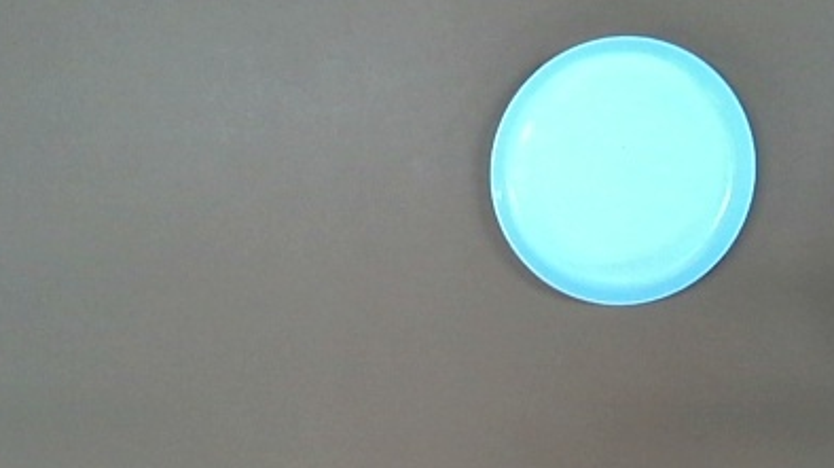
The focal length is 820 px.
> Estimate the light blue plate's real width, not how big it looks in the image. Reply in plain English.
18.4 centimeters, roughly.
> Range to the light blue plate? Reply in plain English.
I'd estimate 58.5 centimeters.
